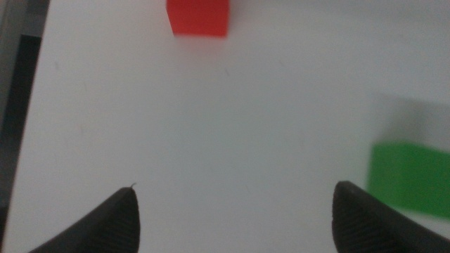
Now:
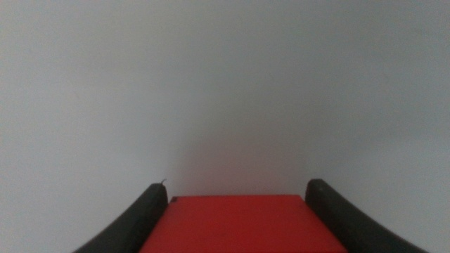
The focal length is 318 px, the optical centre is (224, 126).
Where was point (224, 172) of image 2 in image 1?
out of view
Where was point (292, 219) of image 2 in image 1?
out of view
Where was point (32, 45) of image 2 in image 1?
out of view
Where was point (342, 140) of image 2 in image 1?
out of view
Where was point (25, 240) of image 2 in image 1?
[108, 11]
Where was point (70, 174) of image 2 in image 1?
out of view
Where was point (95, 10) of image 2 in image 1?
out of view
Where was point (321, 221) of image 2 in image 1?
on the gripper
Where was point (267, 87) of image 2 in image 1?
out of view
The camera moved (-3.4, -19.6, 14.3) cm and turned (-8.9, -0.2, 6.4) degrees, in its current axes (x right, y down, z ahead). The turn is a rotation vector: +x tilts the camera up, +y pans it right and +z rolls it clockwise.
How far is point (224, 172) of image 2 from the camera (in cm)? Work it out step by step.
Match in image 1: out of view, so can't triangulate
Depth by eye ≈ 14.6 cm
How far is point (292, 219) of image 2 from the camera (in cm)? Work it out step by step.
Match in image 1: out of view, so can't triangulate
Depth by eye ≈ 10.7 cm
